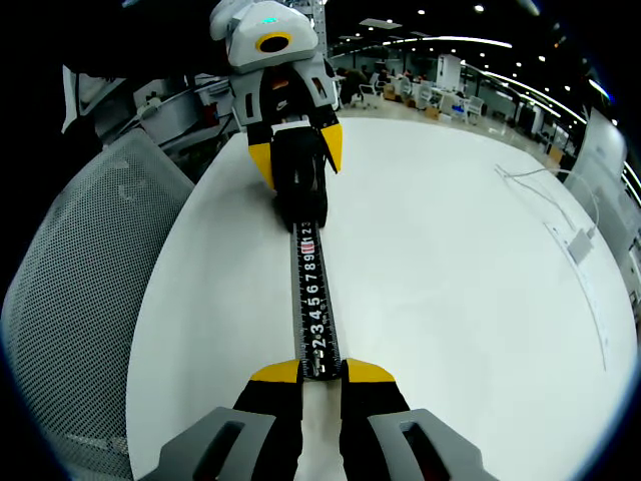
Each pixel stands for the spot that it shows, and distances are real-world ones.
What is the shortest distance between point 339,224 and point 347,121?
409mm

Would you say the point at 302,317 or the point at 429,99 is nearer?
the point at 302,317

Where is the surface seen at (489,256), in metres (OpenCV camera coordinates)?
(0.165, 0.000, 0.163)

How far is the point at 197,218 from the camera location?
8.73 inches

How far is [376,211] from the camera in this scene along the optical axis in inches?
8.08

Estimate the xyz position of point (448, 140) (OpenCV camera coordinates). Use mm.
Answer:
(275, -252, 353)

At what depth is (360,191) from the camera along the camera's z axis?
22.8 centimetres

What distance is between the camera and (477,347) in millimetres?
115

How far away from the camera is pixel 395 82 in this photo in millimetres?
3121

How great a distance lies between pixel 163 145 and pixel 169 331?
127.4 cm

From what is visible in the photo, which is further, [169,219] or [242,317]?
[169,219]

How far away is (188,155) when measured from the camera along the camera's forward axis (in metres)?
1.157

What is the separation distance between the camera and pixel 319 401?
10.8 centimetres

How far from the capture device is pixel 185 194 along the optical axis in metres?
0.291

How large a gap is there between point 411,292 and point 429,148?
298 mm

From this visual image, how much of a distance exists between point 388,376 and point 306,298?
8.0 cm

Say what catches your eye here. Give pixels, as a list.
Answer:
- mesh chair (70, 302)
